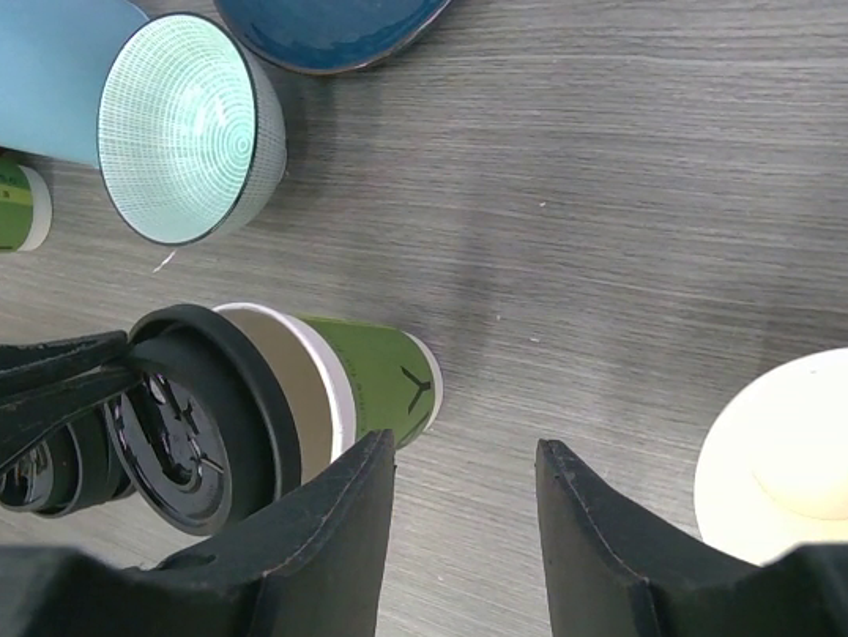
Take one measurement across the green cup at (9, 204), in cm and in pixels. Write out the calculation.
Actual span ≈ 6.0 cm
Edges: (9, 160), (9, 249)
Apparent span = 249 − 160 = 89 px
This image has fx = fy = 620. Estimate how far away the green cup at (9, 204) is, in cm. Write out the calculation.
Depth = focal length × actual span / apparent span = 620 × 6.0 / 89 = 41.8 cm
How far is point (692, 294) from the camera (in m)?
0.269
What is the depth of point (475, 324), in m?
0.313
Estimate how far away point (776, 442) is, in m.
0.257
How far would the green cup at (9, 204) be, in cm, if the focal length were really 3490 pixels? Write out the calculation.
Depth = focal length × actual span / apparent span = 3490 × 6.0 / 89 = 235.3 cm
